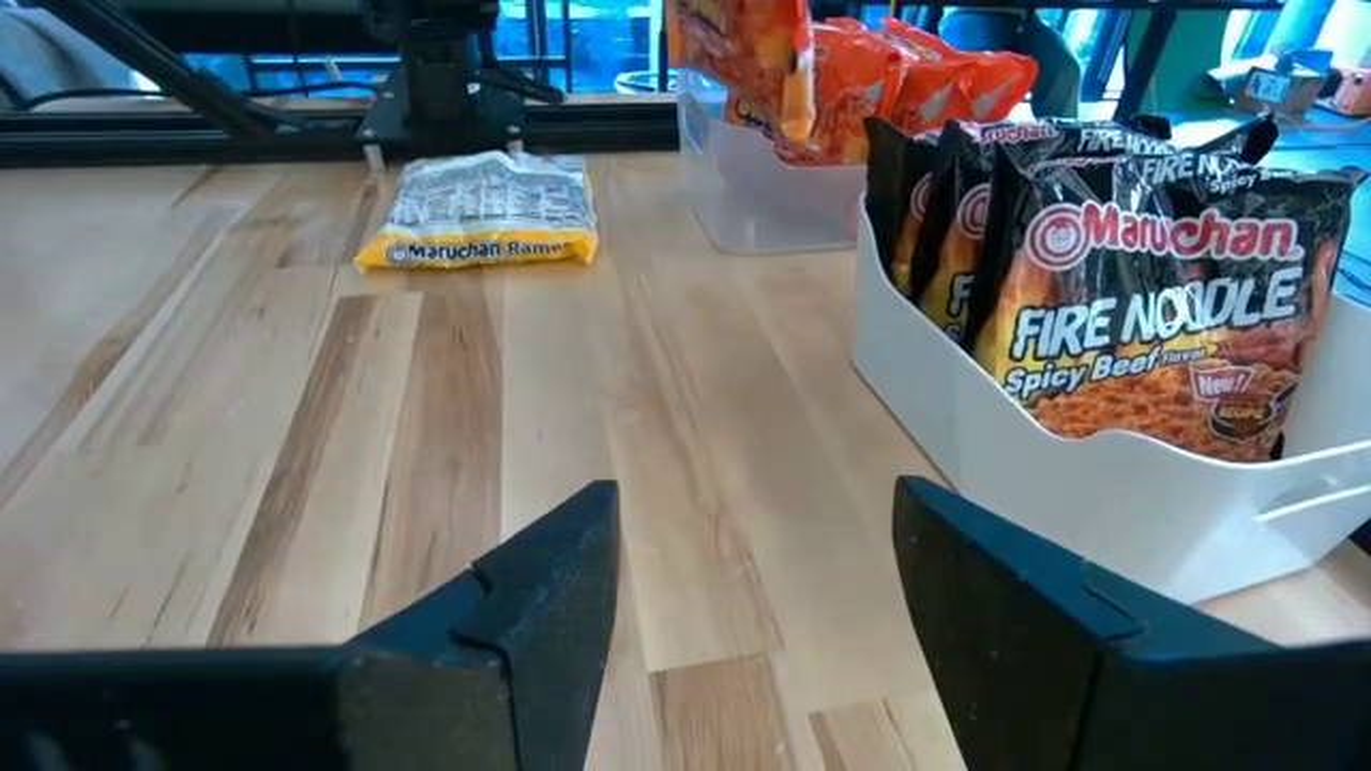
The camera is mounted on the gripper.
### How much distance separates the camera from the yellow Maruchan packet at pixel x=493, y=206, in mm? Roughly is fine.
412

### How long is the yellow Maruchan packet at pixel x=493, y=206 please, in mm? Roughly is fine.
119

